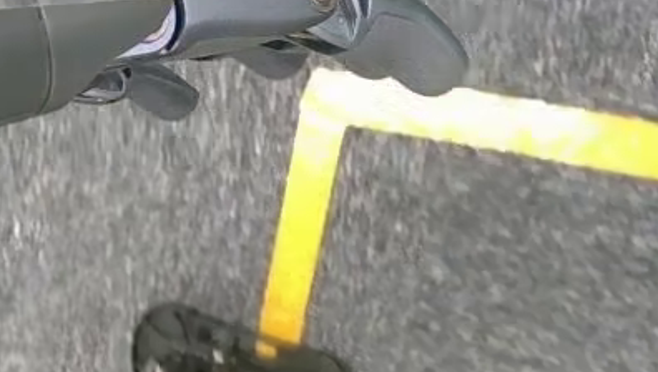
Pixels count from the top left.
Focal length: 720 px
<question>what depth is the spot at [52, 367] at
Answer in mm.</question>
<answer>249 millimeters</answer>
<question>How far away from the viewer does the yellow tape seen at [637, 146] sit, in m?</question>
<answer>0.203 meters</answer>
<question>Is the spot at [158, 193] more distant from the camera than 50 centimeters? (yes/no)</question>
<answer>no</answer>
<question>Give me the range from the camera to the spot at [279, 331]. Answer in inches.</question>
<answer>9.0 inches</answer>
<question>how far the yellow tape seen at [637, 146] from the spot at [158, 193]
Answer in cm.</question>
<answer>14.5 centimeters</answer>
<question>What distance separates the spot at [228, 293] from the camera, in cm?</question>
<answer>23.2 centimeters</answer>
